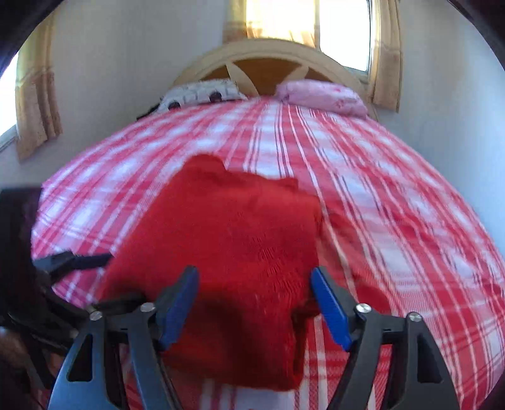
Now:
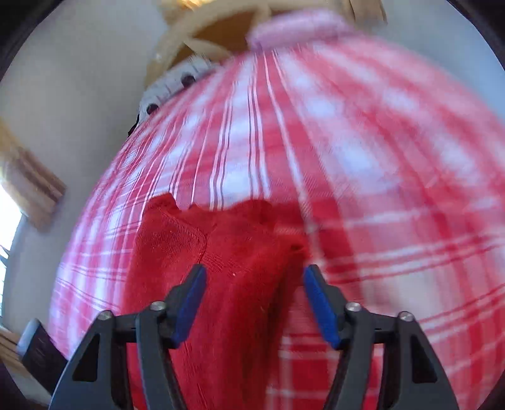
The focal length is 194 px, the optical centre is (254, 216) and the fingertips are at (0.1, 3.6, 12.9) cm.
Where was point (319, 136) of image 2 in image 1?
[332, 169]
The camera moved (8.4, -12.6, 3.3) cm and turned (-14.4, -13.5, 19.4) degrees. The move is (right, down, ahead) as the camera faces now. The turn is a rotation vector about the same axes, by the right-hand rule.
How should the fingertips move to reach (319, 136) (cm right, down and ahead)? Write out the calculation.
Same point in image 1: (332, 169)
Lens distortion: noticeable, but triangulation still works here
Without the rotation = (332, 169) rotated by (14.4, 13.5, -19.4) degrees = (370, 62)
Parallax in y = 62 - 136 = -74 px
Pixels from centre = 62 - 216 = -154 px
Depth = (focal length * move down - pixels from centre * move ahead) / parallax = (194 * (-12.6) - (-154) * 3.3) / (-74) = (-2444.4 - (-508.2)) / (-74) = -1936.2 / (-74) = 26.2 cm
Right of the camera: about 9.7 cm
Down from the camera: about -12.0 cm
Offset = (right, down, depth) - fingertips = (9.7, -12.0, 26.2) - (0.1, 3.6, 12.9) = (9.6, -15.6, 13.3) cm
Is that point where the fingertips would close? no
